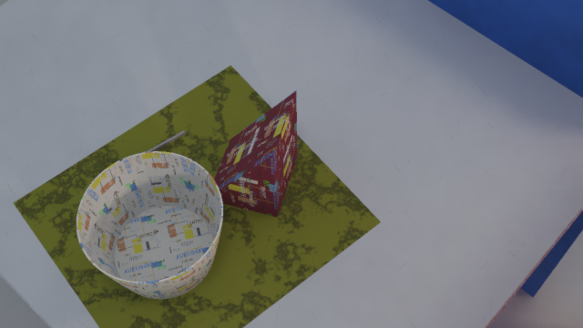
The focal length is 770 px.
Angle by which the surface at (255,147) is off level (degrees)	58
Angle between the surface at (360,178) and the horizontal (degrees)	0
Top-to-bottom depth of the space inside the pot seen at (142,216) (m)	0.107
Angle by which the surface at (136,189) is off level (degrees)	79
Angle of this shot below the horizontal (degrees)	60
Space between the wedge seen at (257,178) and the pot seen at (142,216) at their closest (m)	0.025
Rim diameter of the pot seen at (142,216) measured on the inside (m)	0.172
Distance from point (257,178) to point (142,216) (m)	0.188
